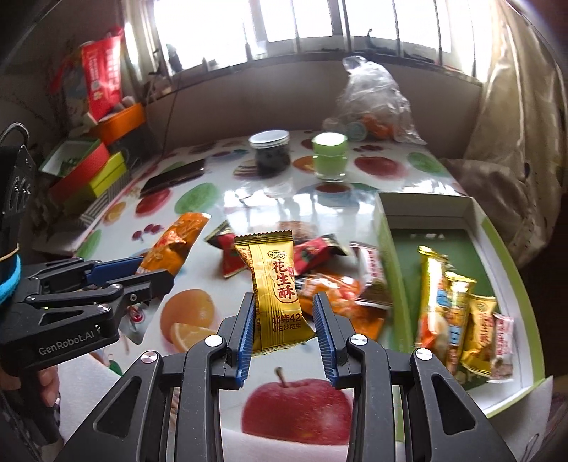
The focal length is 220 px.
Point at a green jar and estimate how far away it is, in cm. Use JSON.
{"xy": [329, 156], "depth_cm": 30.4}
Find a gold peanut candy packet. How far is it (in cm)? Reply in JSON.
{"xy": [278, 284], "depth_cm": 11.7}
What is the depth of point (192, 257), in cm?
25.3
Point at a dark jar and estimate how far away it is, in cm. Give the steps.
Pixel: (269, 153)
Opposite edges: (254, 157), (289, 146)
Size in the image = √((289 - 254)² + (157 - 146)²) = 37 px
Real size ≈ 6.4 cm
Distance = focal length × real size / size in the image = 220 × 6.4 / 37 = 38.1 cm
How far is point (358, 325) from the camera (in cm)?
16.2
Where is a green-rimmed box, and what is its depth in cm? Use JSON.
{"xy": [387, 248], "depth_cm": 18.7}
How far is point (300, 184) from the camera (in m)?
0.331
